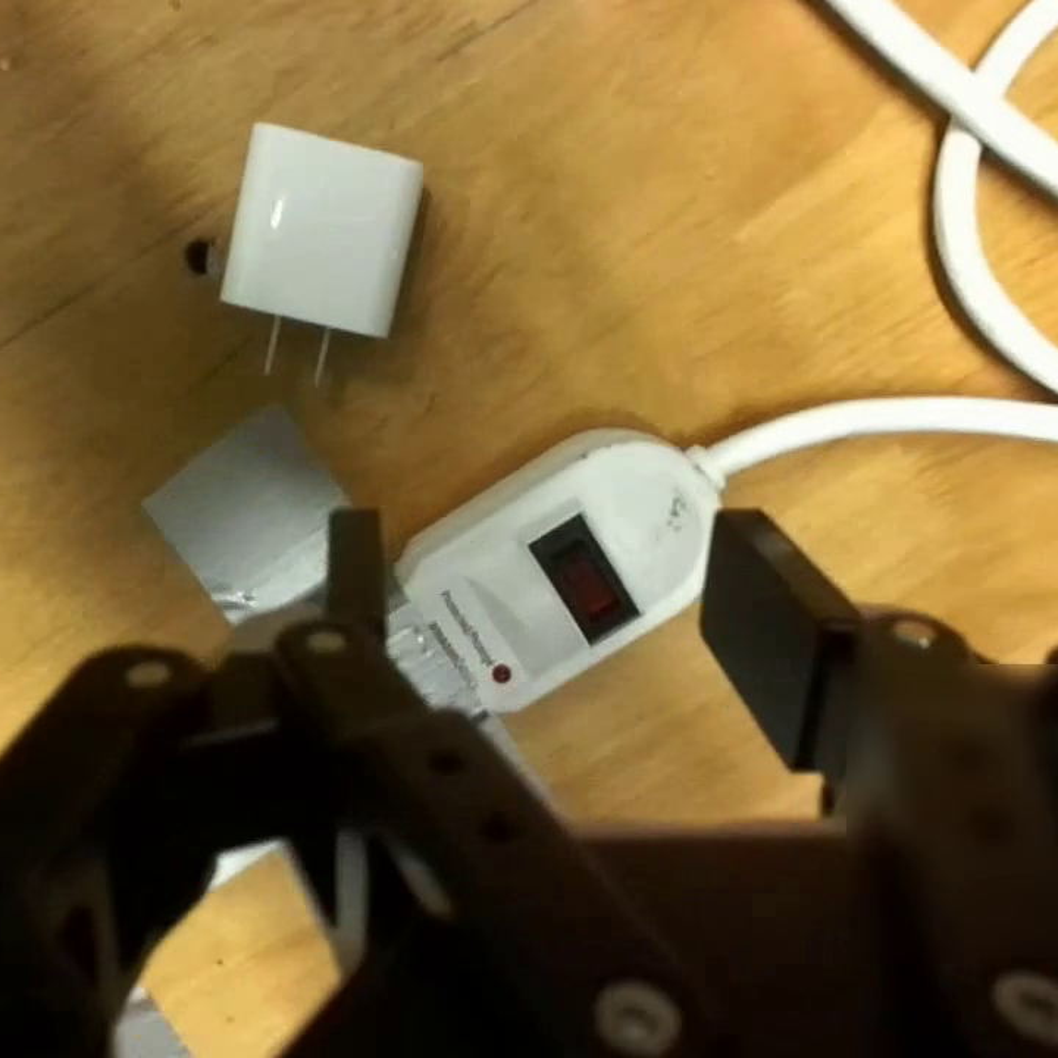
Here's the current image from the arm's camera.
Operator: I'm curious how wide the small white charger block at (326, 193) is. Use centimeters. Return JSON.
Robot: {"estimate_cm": 4.2}
